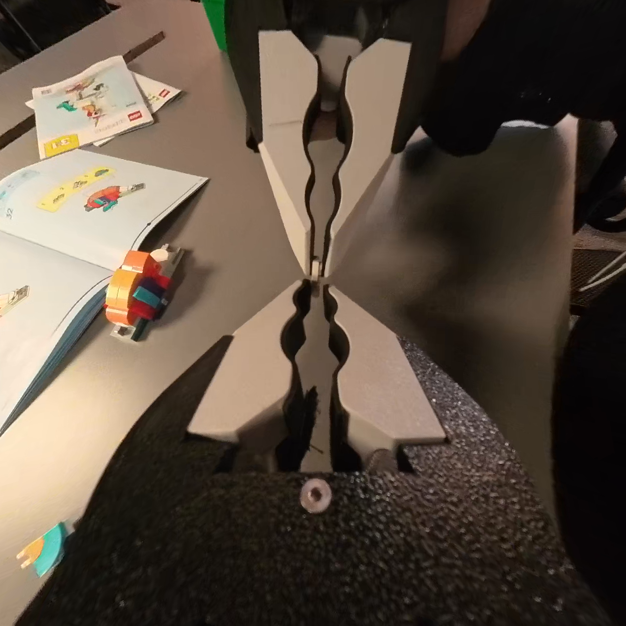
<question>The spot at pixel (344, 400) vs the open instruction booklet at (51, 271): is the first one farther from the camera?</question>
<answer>No</answer>
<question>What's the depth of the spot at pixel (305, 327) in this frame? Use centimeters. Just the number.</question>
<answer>18.4</answer>
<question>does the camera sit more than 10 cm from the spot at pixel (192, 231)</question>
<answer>Yes</answer>
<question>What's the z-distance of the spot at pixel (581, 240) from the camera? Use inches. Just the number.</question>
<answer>34.3</answer>
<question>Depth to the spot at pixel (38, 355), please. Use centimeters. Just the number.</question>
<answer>17.4</answer>
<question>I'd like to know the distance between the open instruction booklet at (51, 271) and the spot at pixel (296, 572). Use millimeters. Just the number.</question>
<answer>267</answer>
